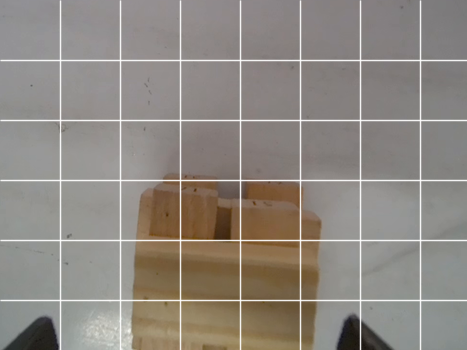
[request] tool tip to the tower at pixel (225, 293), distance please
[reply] 1.6 centimeters
